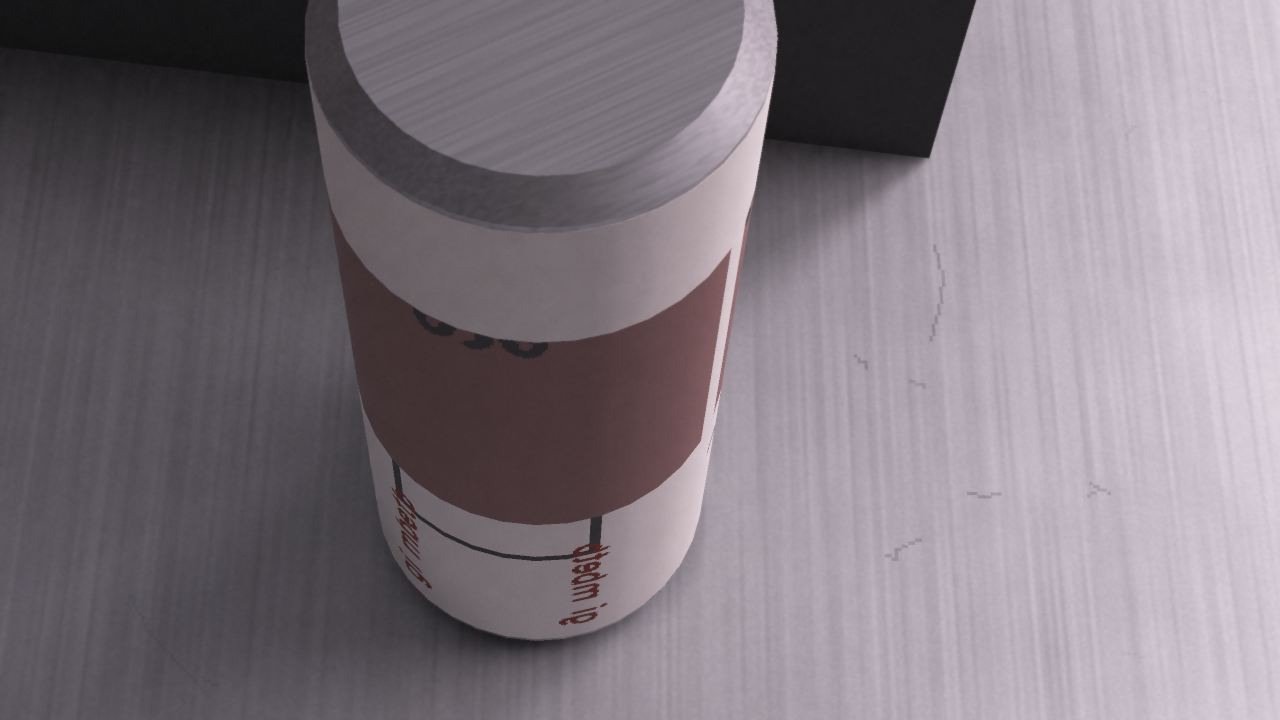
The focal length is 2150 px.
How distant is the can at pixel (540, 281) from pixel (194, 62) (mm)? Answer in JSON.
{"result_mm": 173}
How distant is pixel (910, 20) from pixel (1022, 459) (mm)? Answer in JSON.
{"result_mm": 76}
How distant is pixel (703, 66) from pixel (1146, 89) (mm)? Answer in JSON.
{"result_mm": 188}
